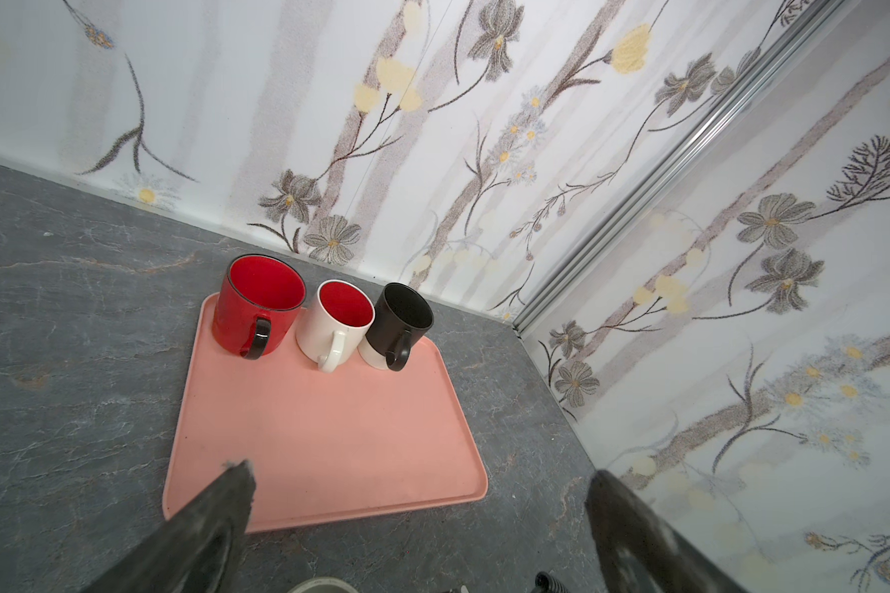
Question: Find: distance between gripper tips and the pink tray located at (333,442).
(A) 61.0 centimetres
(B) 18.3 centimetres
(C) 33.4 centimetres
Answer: C

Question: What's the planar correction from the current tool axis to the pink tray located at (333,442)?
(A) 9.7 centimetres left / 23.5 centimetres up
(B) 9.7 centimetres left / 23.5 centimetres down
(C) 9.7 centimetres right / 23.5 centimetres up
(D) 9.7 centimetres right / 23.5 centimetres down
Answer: B

